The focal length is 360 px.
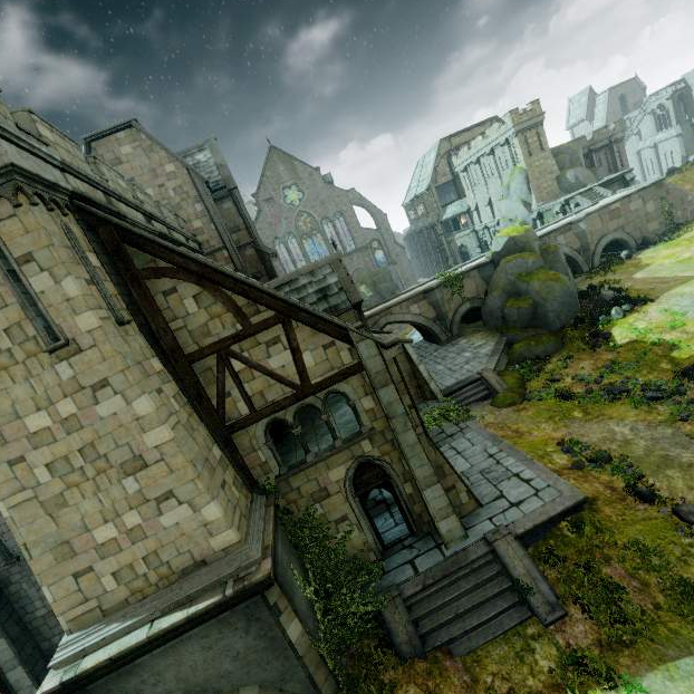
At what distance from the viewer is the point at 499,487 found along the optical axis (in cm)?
1302

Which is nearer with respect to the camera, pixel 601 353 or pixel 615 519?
pixel 615 519

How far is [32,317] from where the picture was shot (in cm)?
741

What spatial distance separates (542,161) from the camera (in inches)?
1611

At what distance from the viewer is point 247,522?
941 centimetres

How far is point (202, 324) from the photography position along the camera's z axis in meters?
10.1

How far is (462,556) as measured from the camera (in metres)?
11.1

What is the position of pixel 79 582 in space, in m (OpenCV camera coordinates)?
(-6.05, 5.34, 8.11)

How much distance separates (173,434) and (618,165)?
58.5 m

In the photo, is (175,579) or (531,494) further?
(531,494)

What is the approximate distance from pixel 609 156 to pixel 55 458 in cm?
6039

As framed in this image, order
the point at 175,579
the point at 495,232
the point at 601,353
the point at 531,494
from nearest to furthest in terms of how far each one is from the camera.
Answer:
the point at 175,579
the point at 531,494
the point at 601,353
the point at 495,232

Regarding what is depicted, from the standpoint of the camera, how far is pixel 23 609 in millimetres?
12428

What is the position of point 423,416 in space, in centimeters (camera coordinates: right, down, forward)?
(416, 381, 1955)

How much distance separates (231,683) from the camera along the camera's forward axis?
8.63 metres

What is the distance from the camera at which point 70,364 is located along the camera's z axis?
769cm

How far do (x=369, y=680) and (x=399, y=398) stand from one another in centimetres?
740

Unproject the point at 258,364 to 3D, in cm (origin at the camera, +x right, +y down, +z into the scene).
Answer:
(-263, 51, 1055)

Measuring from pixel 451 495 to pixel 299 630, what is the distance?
6.11m

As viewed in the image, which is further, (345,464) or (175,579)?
(345,464)

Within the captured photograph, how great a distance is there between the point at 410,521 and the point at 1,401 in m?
11.8

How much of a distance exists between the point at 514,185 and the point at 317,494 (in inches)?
1721

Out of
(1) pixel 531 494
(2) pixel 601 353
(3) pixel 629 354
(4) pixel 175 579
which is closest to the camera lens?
(4) pixel 175 579
